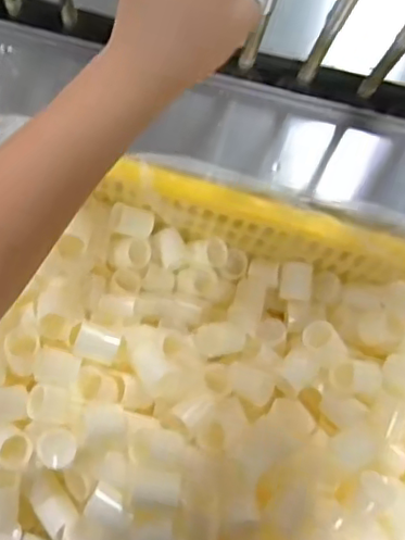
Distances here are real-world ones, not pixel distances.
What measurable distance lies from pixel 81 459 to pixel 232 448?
114mm

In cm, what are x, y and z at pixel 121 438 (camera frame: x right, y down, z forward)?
(-6.2, 12.6, 50.1)

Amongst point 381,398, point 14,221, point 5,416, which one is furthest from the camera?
point 381,398

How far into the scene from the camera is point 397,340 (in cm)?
55.4

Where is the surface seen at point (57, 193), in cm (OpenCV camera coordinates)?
(-7.5, -3.9, 32.8)

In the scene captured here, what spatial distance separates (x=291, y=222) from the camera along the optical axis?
52.4 centimetres

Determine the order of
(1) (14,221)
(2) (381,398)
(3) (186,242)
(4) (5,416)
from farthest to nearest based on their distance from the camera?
(3) (186,242) > (2) (381,398) > (4) (5,416) > (1) (14,221)

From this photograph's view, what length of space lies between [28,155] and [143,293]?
0.289 meters

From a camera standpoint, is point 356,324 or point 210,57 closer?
point 210,57

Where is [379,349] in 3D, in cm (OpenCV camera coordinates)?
(14.4, 6.4, 56.6)

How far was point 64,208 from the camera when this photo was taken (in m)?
0.337

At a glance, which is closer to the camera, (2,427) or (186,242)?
(2,427)

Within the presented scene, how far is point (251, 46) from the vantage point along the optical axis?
510mm

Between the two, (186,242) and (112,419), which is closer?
(112,419)

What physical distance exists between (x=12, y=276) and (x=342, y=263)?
32.1cm

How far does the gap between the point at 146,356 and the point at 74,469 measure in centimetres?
9.9

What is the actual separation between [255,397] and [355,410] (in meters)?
0.080

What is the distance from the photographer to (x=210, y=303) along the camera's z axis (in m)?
0.602

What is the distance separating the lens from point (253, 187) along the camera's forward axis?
1.702 ft

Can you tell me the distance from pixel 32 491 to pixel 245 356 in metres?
0.200

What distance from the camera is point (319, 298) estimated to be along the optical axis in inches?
23.49

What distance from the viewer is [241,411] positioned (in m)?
0.534

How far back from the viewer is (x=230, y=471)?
1.635ft
